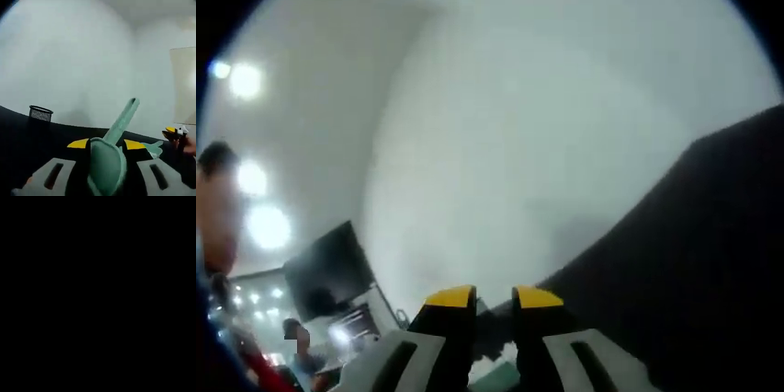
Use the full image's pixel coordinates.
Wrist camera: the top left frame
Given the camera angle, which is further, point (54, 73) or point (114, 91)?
point (114, 91)

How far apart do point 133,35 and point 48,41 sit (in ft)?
4.10

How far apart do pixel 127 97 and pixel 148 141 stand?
55.7 cm

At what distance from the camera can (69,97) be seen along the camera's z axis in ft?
1.81

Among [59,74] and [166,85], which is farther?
[166,85]

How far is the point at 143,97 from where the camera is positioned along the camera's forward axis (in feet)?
2.48

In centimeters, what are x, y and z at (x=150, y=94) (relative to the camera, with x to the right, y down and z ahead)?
(48.7, -3.6, 69.7)

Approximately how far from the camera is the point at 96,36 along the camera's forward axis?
65.6 centimetres

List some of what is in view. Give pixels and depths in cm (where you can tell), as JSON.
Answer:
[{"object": "broom", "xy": [110, 151], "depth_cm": 7.9}, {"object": "wall", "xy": [63, 65], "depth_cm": 51.6}, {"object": "dustpan", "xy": [153, 148], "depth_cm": 24.5}, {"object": "black tabletop", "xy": [10, 134]}]

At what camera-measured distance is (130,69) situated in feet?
3.12

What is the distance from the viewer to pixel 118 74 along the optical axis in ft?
2.71

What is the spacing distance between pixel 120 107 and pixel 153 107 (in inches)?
13.22

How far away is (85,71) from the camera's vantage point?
619 millimetres

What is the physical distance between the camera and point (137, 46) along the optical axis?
95.1cm

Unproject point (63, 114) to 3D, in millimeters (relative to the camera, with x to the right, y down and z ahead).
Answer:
(-231, 103, 527)

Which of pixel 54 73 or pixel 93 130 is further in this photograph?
pixel 93 130

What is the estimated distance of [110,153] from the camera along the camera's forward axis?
7.7cm

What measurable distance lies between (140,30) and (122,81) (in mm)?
1023
